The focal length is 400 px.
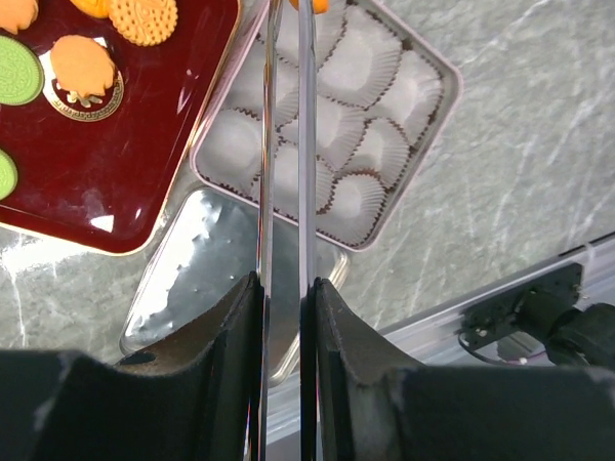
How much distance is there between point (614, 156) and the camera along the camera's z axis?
1.747ft

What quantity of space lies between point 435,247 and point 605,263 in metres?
0.32

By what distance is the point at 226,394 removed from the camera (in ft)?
0.28

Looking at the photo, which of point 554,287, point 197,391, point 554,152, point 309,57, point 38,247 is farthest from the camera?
point 554,287

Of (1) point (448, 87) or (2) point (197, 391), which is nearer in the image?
(2) point (197, 391)

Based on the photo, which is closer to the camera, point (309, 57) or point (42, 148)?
point (309, 57)

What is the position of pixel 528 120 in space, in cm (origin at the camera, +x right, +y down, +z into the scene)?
(25.4, -12.6, 46.1)

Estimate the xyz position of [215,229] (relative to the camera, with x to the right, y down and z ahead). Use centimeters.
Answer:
(-8.5, 0.0, 37.3)

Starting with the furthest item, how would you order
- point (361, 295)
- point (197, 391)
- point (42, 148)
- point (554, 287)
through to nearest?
point (554, 287)
point (361, 295)
point (42, 148)
point (197, 391)

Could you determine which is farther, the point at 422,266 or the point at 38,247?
the point at 422,266

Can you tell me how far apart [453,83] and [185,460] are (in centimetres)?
37.2

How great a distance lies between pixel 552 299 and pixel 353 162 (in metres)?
0.35

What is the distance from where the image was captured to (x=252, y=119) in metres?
0.32

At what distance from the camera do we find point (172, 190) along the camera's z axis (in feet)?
1.14

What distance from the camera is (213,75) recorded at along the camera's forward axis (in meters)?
0.32

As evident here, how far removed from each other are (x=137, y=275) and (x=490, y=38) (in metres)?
0.42

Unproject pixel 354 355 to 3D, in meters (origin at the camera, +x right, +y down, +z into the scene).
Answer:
(0.009, 0.024, 0.078)

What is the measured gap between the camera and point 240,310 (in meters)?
0.11

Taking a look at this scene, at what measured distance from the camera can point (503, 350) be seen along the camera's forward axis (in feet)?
1.92

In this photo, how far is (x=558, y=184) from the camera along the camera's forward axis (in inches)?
20.17

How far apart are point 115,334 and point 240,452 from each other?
12.39 inches

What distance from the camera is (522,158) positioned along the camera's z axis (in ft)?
1.56

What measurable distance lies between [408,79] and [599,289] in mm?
485
